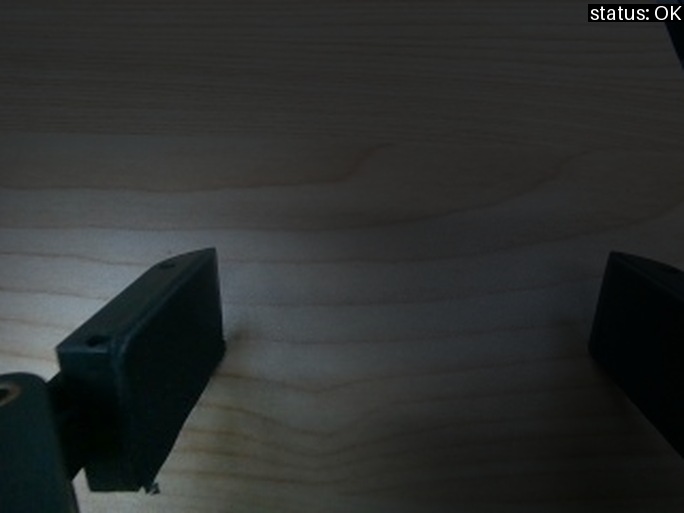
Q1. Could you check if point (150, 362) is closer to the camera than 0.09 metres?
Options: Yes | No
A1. Yes

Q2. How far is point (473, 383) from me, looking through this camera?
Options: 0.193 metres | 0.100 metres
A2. 0.100 metres

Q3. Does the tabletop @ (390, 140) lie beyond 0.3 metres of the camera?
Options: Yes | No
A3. No

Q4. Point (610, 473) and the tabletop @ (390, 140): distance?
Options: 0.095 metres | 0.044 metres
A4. 0.095 metres

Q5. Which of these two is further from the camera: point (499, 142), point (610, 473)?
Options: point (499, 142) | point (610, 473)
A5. point (499, 142)

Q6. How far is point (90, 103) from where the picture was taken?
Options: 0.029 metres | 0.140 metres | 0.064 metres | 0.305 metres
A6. 0.140 metres

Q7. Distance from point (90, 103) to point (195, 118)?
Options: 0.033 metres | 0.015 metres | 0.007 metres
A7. 0.033 metres

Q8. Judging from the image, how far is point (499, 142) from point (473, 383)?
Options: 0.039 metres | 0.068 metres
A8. 0.068 metres

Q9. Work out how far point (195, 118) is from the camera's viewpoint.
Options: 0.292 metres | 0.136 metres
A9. 0.136 metres

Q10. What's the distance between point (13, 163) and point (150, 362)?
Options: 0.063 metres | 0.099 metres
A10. 0.099 metres

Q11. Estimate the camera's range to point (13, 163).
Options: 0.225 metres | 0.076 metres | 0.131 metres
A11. 0.131 metres

